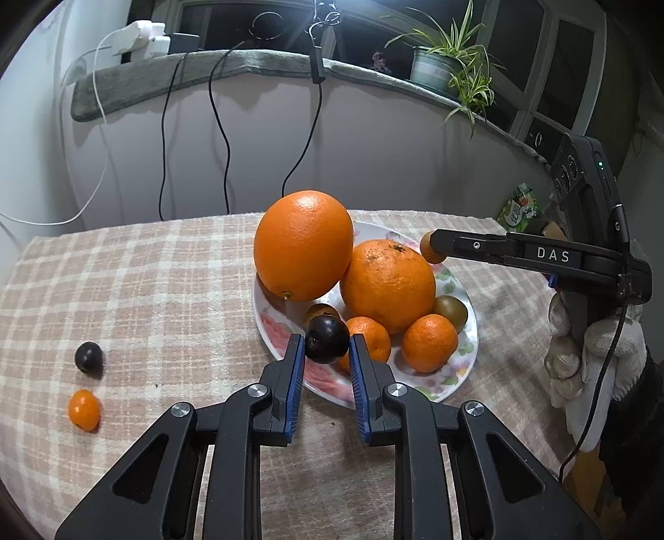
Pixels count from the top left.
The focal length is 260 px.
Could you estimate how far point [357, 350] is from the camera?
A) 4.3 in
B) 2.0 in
A
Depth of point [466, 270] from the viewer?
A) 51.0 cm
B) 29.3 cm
B
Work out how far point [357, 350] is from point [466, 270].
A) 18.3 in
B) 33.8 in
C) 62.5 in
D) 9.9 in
D
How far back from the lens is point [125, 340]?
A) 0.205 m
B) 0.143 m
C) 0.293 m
B
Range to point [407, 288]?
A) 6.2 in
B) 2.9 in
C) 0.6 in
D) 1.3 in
A
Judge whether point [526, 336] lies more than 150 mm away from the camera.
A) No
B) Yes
B
